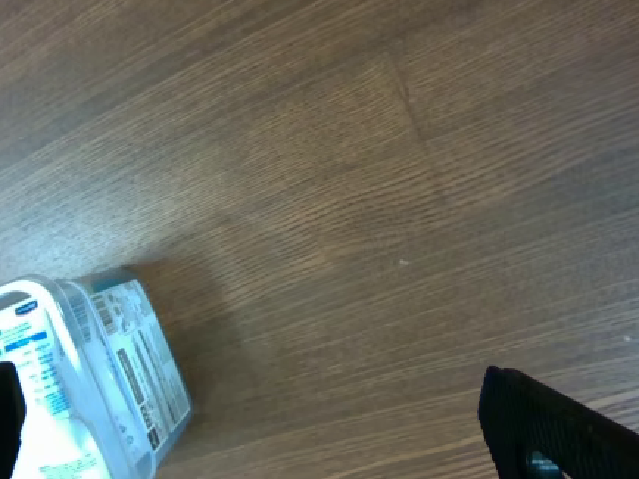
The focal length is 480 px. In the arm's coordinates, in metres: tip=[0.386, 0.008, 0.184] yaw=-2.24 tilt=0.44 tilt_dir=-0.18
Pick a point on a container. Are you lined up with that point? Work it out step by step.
Container: at (72, 329)
Spot straight below the gripper: (337, 258)
Offset right in the picture ≈ -0.124 m
Offset up in the picture ≈ -0.029 m
Picture right, in the arm's axes = (cos(yaw), sin(yaw)) = (cos(-2.24), sin(-2.24)) = (-0.620, -0.784)
Picture up, in the arm's axes = (-sin(yaw), cos(yaw)) = (0.784, -0.620)
Move = offset right × picture right + offset up × picture up = -0.124 × (-0.620, -0.784) + (-0.029) × (0.784, -0.620) = (0.054, 0.115) m
Target = tip + move = (0.386, 0.008) + (0.054, 0.115) = (0.440, 0.123) m
Length of the move = √(0.054² + 0.115²) = 0.127 m
Lined up (within 0.02 m)? 0.127 ≥ 0.02, so no
